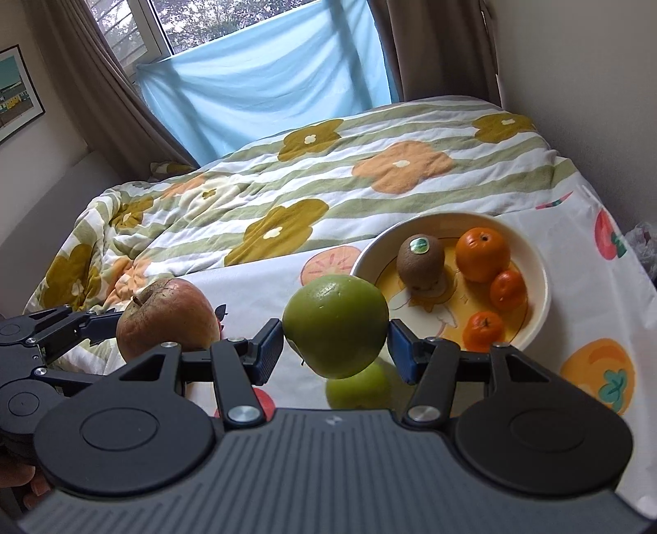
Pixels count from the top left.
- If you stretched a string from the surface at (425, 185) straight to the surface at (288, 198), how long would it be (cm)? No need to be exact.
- 39 centimetres
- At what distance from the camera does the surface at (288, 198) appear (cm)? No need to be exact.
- 88 centimetres
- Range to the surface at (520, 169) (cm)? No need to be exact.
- 65 centimetres
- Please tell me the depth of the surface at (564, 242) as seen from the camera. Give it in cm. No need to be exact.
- 28 centimetres
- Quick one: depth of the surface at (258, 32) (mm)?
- 1188 millimetres
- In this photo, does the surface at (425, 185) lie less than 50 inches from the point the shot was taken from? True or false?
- true
